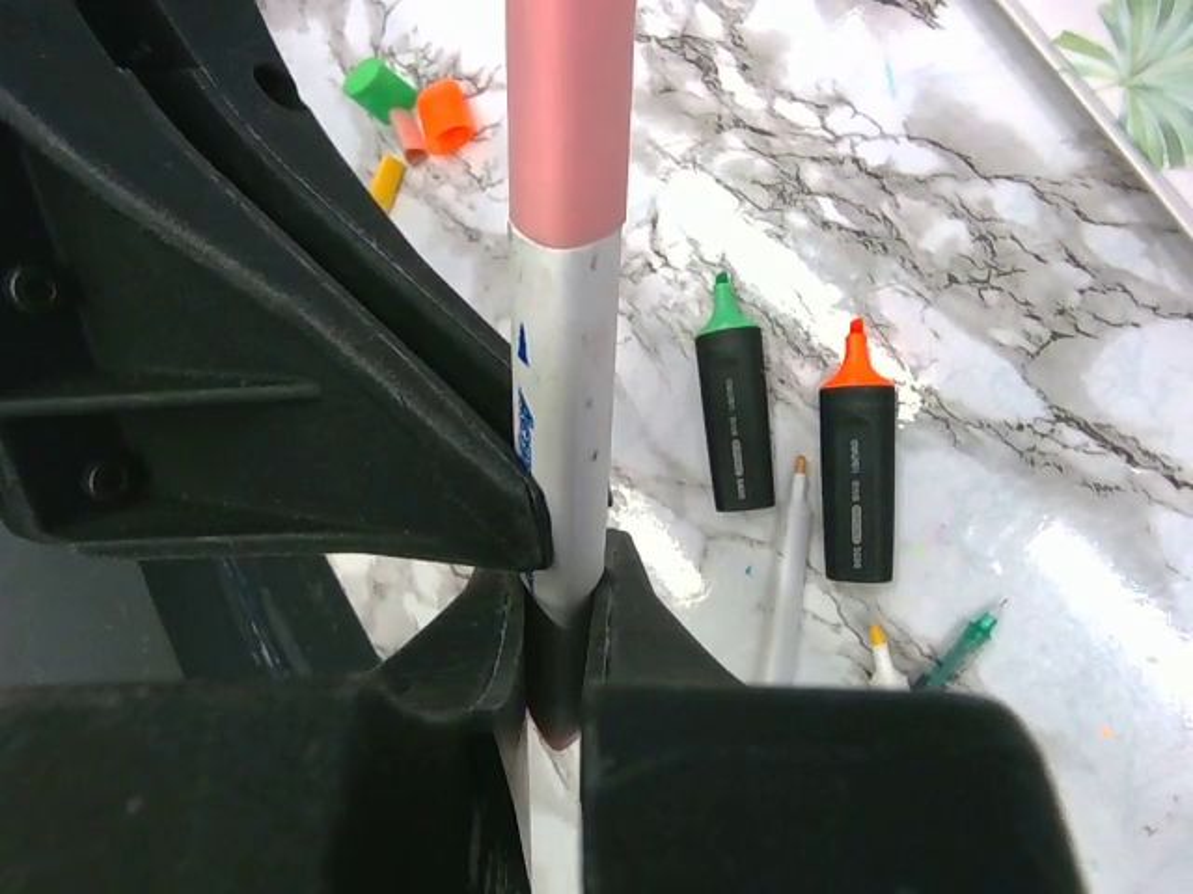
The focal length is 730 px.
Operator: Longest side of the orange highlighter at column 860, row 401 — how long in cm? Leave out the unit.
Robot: 9.9
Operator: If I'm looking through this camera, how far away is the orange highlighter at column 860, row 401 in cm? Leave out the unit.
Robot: 27.0
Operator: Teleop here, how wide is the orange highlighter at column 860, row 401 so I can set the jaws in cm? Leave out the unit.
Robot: 2.6
